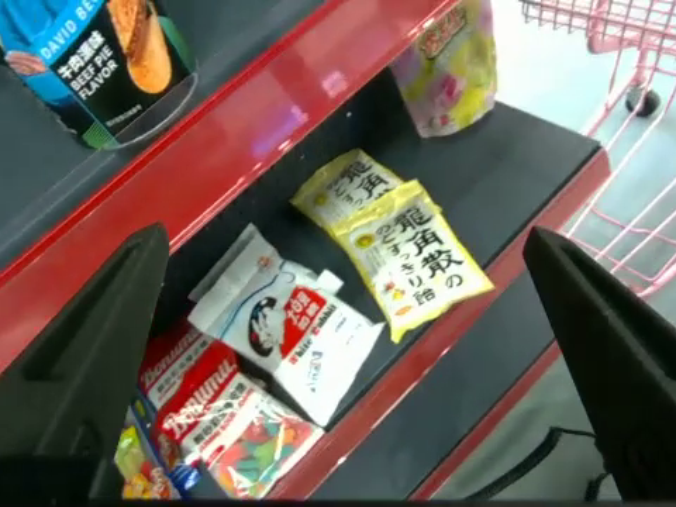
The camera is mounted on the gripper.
Which is closer to the camera if you compare the point at (62,403) and the point at (227,386)? Answer in a sentence.
Answer: Pretty sure it's the point at (62,403).
So which is further, the point at (31,468) or the point at (273,273)? Answer in a sentence.
Answer: It's the point at (273,273).
Of the point at (141,318) and the point at (324,64), is the latter farther from the camera?
Answer: yep
Give me the direct distance from the point at (555,309) to the point at (62,403). Tell me briefly.
Answer: Straight line: 10.8 centimetres.
Measure the straight-line distance from the point at (273,273) to the point at (324,64). Tell me briefly.
Answer: 40.0 centimetres
Depth of the point at (555,309) from the viewer? Tell me briefly.
Answer: Looks like 11.8 centimetres.
How far are the point at (141,318) and the point at (227,386) from each other? Tell me briefly.
Answer: 45.2 centimetres
